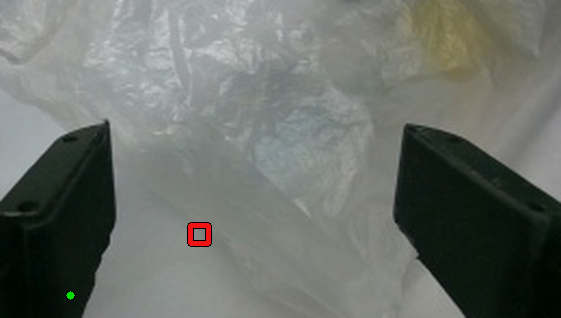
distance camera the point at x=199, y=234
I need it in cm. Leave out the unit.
24.0
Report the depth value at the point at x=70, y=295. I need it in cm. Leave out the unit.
7.3
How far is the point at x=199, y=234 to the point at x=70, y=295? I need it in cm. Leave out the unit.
16.8
